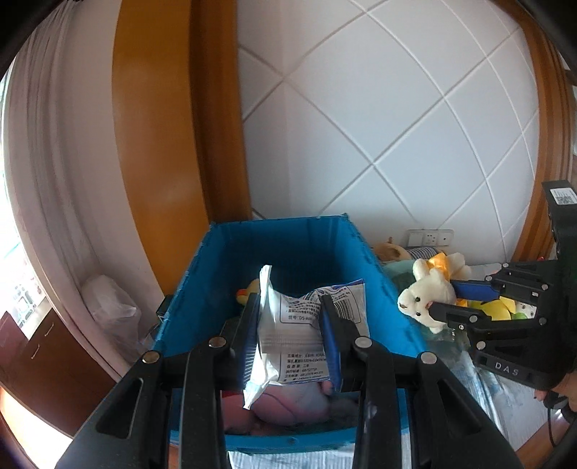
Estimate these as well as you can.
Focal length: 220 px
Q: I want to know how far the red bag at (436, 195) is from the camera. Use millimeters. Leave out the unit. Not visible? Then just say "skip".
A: skip
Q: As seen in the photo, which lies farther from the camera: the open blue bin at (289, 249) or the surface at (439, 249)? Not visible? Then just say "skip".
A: surface at (439, 249)
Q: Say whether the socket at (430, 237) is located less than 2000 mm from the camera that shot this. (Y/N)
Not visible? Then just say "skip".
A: Y
